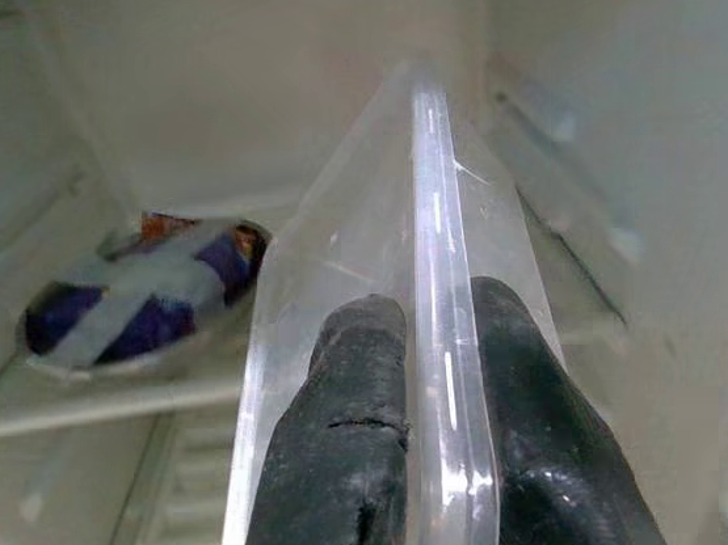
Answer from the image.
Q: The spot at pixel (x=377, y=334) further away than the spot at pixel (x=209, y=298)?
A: Nope.
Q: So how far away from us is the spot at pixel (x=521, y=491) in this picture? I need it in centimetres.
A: About 5.6 cm.
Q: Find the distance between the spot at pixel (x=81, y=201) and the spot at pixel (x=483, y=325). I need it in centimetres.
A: About 44.6 cm.
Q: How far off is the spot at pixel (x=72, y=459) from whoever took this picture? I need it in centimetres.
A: About 38.4 cm.
